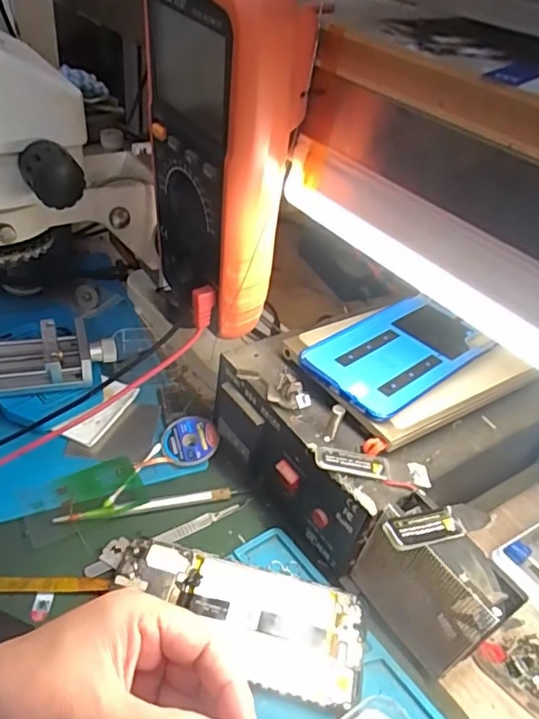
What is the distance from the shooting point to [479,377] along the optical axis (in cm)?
39.9

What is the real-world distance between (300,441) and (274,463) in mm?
35

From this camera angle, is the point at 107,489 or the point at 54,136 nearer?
the point at 54,136

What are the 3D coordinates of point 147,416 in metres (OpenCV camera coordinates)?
(-0.106, 0.050, 0.470)

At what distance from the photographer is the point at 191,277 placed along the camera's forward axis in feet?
1.125

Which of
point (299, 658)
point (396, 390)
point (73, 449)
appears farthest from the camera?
point (73, 449)

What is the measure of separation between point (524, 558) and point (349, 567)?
14.2cm

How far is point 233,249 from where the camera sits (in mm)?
302

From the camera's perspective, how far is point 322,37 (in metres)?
0.262

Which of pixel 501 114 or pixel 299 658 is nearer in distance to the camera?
pixel 501 114

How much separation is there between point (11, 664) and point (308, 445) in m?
0.206

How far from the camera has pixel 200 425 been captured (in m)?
0.449

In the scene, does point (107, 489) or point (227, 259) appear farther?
point (107, 489)

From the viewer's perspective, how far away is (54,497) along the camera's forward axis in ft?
1.284

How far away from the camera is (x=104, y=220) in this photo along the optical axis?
1.384 ft

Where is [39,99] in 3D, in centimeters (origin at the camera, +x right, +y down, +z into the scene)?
(-13.3, -14.8, 32.3)

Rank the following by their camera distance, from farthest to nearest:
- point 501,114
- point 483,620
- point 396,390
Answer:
point 396,390 > point 483,620 > point 501,114

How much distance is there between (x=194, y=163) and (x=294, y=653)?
0.282 metres

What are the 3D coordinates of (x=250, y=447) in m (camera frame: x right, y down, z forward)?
(-0.015, 0.066, 0.404)

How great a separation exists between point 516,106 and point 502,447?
0.823ft

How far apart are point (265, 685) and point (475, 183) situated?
10.94 inches

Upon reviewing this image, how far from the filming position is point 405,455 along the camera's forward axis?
0.357 m

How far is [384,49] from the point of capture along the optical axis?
23.8 centimetres
